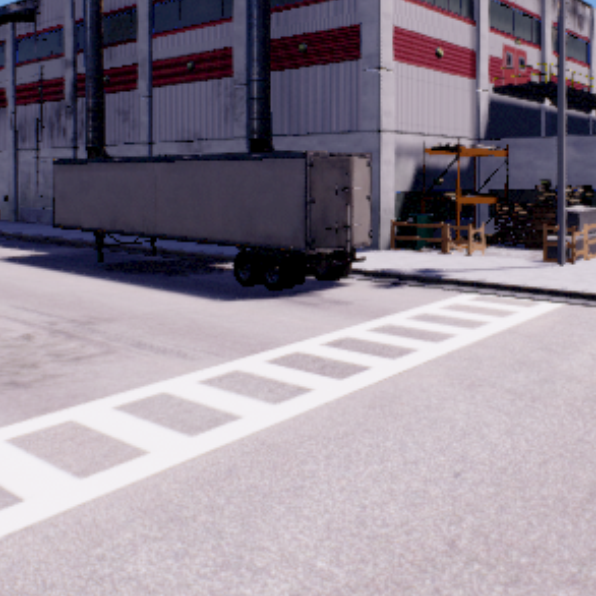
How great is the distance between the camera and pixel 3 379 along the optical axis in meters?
12.1

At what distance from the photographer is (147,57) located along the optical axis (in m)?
36.0

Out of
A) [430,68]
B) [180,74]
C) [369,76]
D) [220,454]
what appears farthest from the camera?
[180,74]

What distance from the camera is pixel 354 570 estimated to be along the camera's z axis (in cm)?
592

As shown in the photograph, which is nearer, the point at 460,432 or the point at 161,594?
the point at 161,594

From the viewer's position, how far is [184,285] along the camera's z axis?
2098 centimetres

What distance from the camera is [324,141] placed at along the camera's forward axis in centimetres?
2794

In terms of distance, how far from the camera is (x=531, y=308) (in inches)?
618

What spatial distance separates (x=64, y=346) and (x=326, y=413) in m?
6.72

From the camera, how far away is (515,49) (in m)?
33.1

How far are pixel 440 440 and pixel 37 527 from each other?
4.34 meters

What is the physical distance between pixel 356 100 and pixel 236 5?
8.91m

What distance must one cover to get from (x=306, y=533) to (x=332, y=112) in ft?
76.0

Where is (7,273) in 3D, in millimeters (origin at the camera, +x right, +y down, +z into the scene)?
(-9697, -1127, 24844)

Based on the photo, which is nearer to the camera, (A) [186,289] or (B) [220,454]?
(B) [220,454]

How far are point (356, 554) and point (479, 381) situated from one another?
197 inches

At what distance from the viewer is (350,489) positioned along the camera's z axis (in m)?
7.33

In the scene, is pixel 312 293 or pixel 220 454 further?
pixel 312 293

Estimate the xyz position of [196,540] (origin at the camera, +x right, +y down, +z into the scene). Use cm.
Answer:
(-84, 212, 666)

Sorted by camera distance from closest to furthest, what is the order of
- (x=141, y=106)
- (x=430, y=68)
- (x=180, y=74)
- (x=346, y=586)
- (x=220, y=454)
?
(x=346, y=586) → (x=220, y=454) → (x=430, y=68) → (x=180, y=74) → (x=141, y=106)

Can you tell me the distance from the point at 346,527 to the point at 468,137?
27201 millimetres

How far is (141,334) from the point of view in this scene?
14.8 m

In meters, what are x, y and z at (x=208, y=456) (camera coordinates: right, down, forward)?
(-0.96, 1.78, 8.45)
